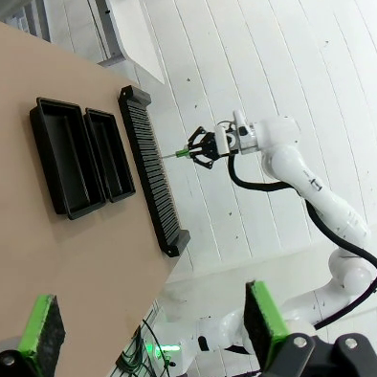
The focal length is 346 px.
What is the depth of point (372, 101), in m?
1.782
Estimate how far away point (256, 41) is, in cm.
195.4
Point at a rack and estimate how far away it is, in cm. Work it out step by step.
Location: (152, 179)
Opposite edges: (130, 86), (178, 256)
Span in the image = sqrt((178 - 130)**2 + (256 - 86)**2) = 177 px
Physical span ~ 47.9 cm
Depth = focal length * physical span / span in the image = 346 * 47.9 / 177 = 93.6 cm
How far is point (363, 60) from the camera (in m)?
1.768
